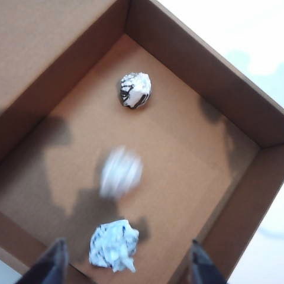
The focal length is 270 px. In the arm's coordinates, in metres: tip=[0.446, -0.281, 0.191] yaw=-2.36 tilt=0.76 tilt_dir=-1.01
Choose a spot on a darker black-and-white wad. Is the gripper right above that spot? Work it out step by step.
Darker black-and-white wad: at (135, 90)
Where the gripper would land: (109, 223)
Error right in the image ≈ 0.016 m
Error up in the image ≈ 0.112 m
Image right, in the arm's axes = (cos(yaw), sin(yaw)) = (cos(-2.36), sin(-2.36)) = (-0.710, -0.704)
Image up, in the arm's axes = (-sin(yaw), cos(yaw)) = (0.704, -0.710)
Move = error right · image right + error up · image up = 0.016 · (-0.710, -0.704) + 0.112 · (0.704, -0.710) = (0.067, -0.091) m
New position = tip + move = (0.446, -0.281) + (0.067, -0.091) = (0.513, -0.372) m
Distance to move = √(0.067² + (-0.091)²) = 0.113 m
Lined up (within 0.02 m)? 0.113 ≥ 0.02, so no
